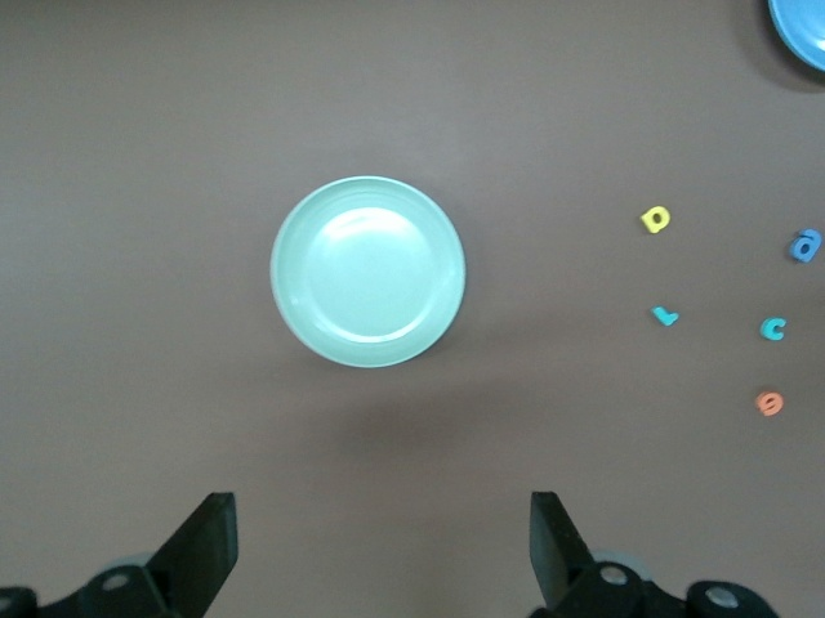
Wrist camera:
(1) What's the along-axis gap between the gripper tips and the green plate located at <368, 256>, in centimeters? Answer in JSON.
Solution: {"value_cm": 37.1}
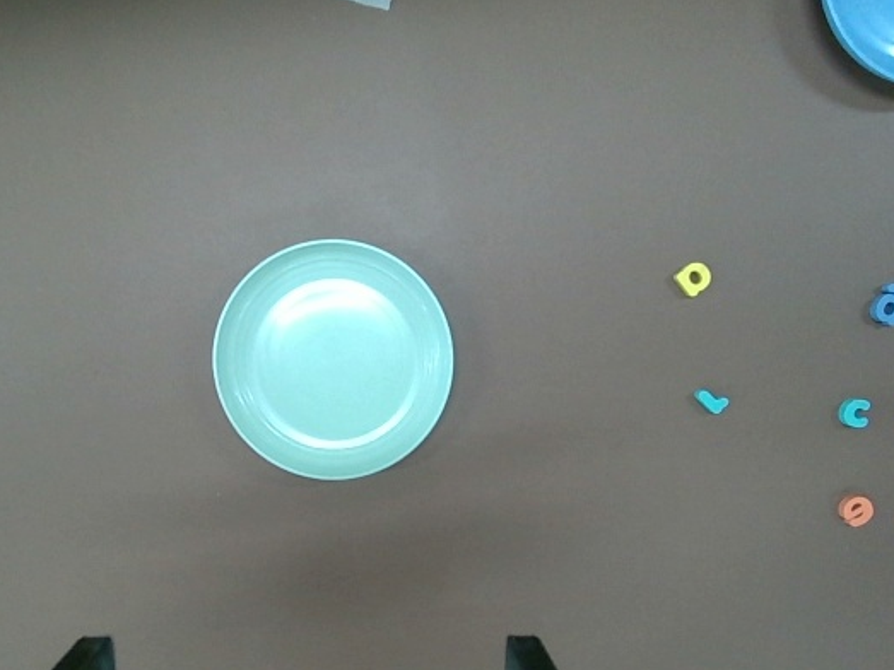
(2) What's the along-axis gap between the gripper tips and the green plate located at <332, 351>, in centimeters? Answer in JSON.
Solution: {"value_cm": 40.1}
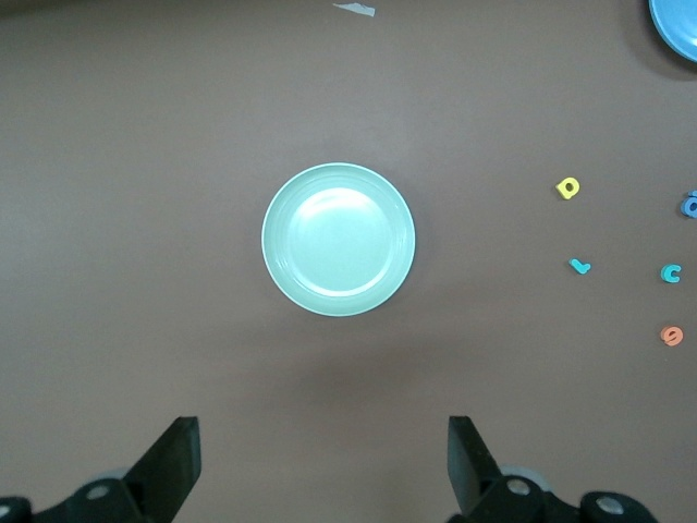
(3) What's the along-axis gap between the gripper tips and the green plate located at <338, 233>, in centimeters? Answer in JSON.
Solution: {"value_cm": 40.1}
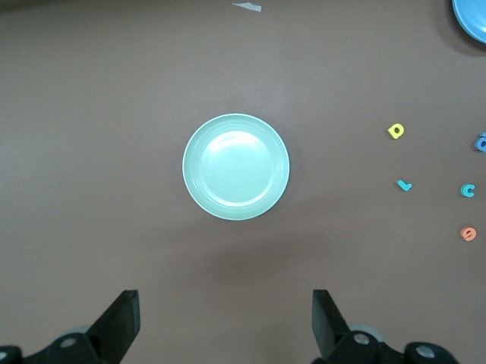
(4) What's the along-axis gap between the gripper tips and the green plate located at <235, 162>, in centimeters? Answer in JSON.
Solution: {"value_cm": 40.1}
